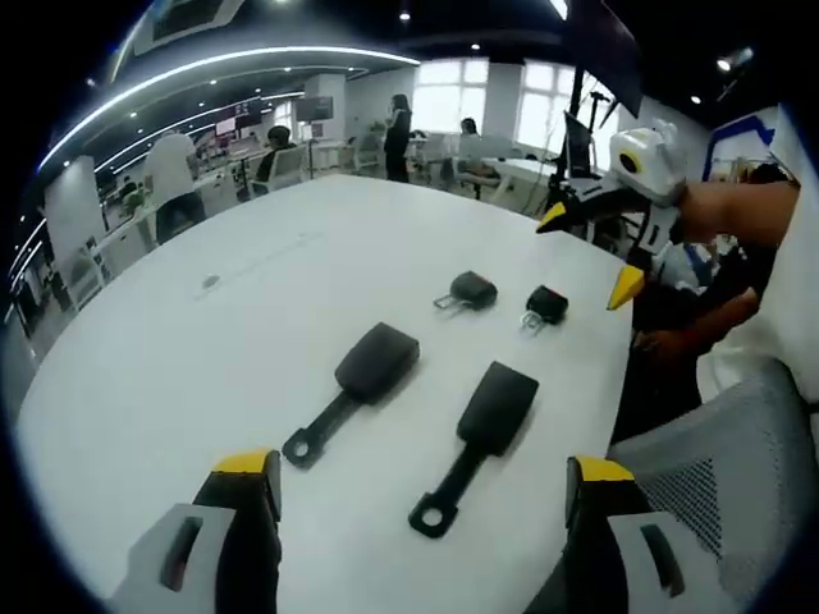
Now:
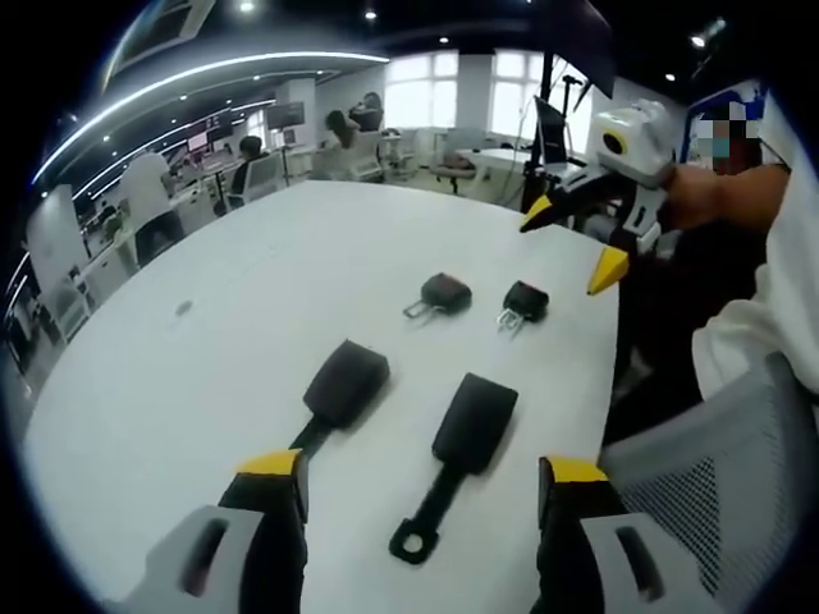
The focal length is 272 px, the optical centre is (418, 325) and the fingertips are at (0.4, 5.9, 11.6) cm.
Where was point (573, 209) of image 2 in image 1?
[587, 217]
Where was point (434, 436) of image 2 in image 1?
[459, 418]
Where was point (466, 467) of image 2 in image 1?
[488, 448]
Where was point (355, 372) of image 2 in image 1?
[388, 352]
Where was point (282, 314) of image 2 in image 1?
[312, 296]
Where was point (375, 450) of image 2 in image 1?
[402, 427]
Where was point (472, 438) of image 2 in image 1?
[495, 422]
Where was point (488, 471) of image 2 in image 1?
[508, 452]
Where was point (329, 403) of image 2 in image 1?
[361, 379]
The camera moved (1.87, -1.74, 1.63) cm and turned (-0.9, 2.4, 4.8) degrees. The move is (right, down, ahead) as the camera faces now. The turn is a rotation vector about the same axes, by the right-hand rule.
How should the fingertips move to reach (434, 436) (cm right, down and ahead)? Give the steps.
In image 1: (459, 418)
Lens distortion: too large to triangulate
Depth by eye ≈ 20.6 cm
Right of the camera ≈ 1.3 cm
Down from the camera ≈ 9.0 cm
From the fingertips = (right, down, depth) − fingertips = (1.3, 9.0, 20.6) − (0.4, 5.9, 11.6) = (0.9, 3.1, 9.0) cm
Between the fingers? no
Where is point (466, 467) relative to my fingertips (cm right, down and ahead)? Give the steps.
In image 1: (488, 448)
Lens distortion: too large to triangulate
Depth by eye ≈ 17.9 cm
Right of the camera ≈ 3.5 cm
Down from the camera ≈ 10.5 cm
From the fingertips = (right, down, depth) − fingertips = (3.5, 10.5, 17.9) − (0.4, 5.9, 11.6) = (3.1, 4.6, 6.3) cm
Between the fingers? no
